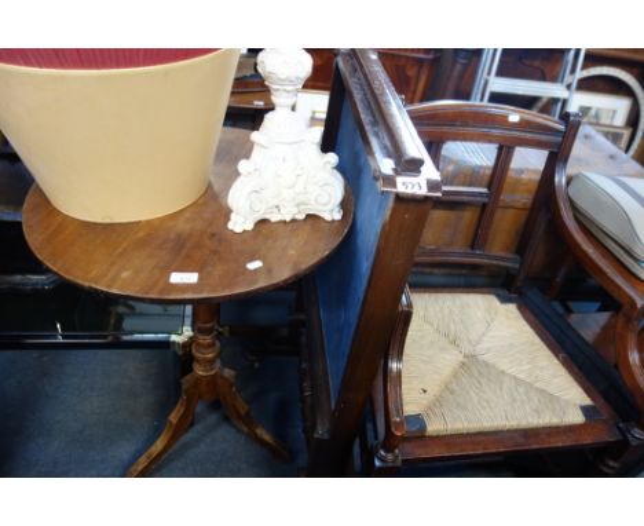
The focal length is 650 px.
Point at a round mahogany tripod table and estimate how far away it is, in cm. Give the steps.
Position in the image: (198, 263)
Edges: (25, 214), (292, 280)
Apparent size = √((292 - 25)² + (280 - 214)²) = 275 px
Actual size ≈ 45.0 cm
Depth = focal length × actual size / apparent size = 650 × 45.0 / 275 = 106.4 cm
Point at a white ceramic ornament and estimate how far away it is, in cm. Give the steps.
Position in the image: (285, 156)
Edges: (282, 219), (288, 50)
Apparent size = √((288 - 282)² + (219 - 50)²) = 169 px
Actual size ≈ 29.0 cm
Depth = focal length × actual size / apparent size = 650 × 29.0 / 169 = 111.5 cm
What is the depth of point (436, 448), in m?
1.212
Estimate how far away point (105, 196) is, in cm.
102.2
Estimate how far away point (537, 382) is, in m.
1.346
